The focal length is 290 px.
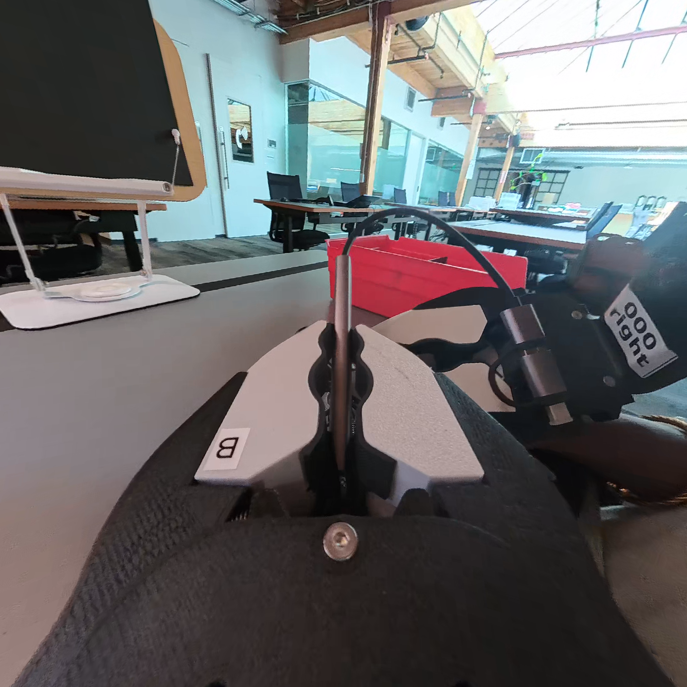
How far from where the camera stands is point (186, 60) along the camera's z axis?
3755 mm

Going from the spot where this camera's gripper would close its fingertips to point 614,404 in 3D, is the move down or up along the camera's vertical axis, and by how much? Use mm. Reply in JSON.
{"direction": "down", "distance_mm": 40}

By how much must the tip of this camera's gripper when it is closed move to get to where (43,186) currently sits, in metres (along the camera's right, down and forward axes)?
(-0.348, -0.172, 0.191)

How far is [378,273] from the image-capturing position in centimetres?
44.7

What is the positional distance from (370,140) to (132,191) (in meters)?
4.839

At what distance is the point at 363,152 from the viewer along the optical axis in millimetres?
4383

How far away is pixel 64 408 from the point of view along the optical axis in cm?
23.5

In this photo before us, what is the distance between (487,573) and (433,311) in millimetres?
140

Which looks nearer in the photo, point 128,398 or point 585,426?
point 585,426

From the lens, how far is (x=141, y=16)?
0.392m

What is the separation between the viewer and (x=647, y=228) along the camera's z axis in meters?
4.003

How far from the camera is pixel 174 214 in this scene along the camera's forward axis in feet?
13.956

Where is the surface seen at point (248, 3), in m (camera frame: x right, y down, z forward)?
(-1.326, -4.751, 4.022)

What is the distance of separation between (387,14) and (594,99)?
3821mm

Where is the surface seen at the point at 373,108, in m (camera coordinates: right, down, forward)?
(0.425, -3.338, 4.103)

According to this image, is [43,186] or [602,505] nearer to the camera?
[602,505]

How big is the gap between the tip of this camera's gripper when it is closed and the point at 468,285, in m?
0.279

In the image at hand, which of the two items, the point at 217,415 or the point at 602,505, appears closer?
the point at 217,415

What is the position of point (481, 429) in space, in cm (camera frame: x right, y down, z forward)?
(3.5, 2.2, 7.4)

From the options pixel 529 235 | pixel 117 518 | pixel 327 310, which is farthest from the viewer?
pixel 529 235

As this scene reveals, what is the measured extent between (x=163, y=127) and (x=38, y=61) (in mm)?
127

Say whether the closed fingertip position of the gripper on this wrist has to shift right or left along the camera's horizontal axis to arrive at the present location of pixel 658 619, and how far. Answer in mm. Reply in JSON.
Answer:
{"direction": "right", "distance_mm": 152}

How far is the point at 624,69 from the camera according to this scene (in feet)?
14.758

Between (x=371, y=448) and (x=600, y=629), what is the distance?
0.045 meters

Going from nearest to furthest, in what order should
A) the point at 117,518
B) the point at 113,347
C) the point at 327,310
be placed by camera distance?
the point at 117,518
the point at 113,347
the point at 327,310

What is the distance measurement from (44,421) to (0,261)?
166.0 cm

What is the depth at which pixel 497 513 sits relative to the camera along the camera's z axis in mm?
57
